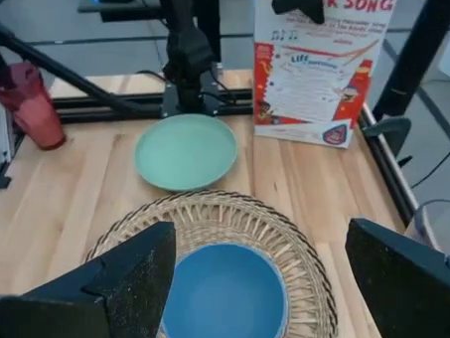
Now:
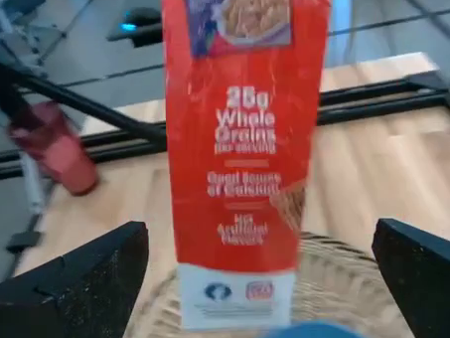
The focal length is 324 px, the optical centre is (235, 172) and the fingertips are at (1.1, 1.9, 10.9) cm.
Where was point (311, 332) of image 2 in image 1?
[225, 250]
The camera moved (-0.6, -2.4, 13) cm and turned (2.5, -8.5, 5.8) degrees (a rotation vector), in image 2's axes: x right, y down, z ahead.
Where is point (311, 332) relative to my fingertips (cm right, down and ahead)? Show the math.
In image 1: (225, 250)
Lens distortion: small
Without the rotation = (225, 250) rotated by (-2.5, 8.5, -5.8) degrees = (282, 264)
Disparity in y = 264 - 332 = -68 px
Pixels from centre = 264 - 172 = 92 px
Depth = (focal length * move down - pixels from centre * move ahead) / disparity = (324 * (-2.4) - 92 * 13) / (-68) = (-777.6 - 1196) / (-68) = -1973.6 / (-68) = 29.0 cm
Right of the camera = (x - centre x) * depth / focal length = (311 - 235) * 29.0 / 324 = 6.8 cm
Down from the camera = (y - centre y) * depth / focal length = (332 - 172) * 29.0 / 324 = 14.3 cm
From the fingertips = (right, down, depth) - fingertips = (6.8, 14.3, 29.0) - (1.1, 1.9, 10.9) = (5.7, 12.4, 18.1) cm
Would the fingertips close on that exact spot? no
